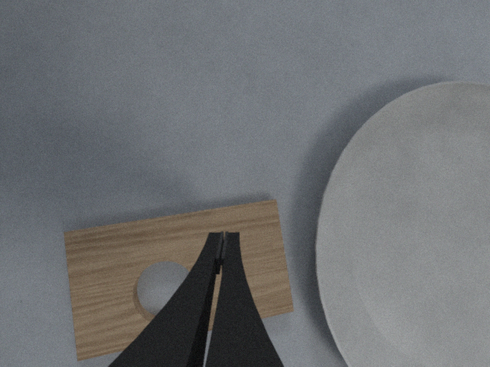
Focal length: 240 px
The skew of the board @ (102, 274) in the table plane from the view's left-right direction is 9 deg.
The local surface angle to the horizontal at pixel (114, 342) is 0 deg.
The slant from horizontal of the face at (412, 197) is 0 deg.
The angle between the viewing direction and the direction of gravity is 9 deg.
